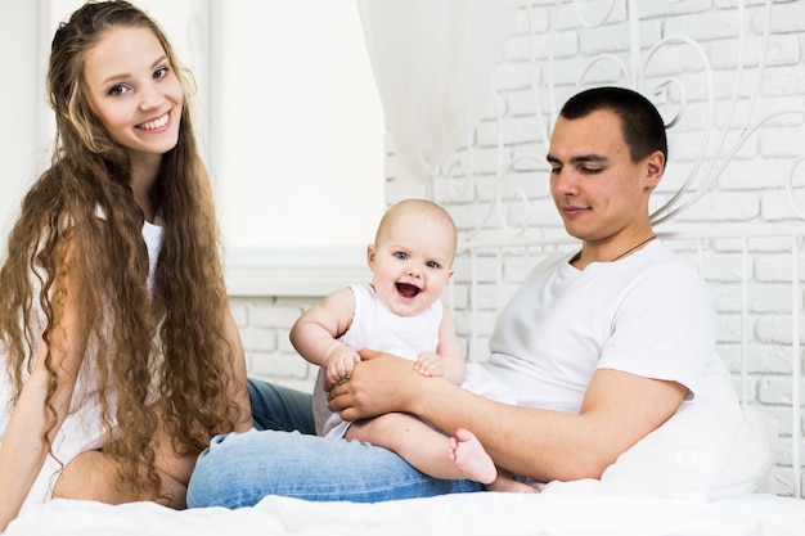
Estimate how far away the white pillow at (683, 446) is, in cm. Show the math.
Edge pixels: (600, 480), (774, 480)
Physical span ≈ 29.5 cm
Apparent span = 774 − 600 = 174 px
Focal length ≈ 980 px
Distance from the camera = focal length × physical span / apparent span = 980 × 29.5 / 174 = 166.1 cm
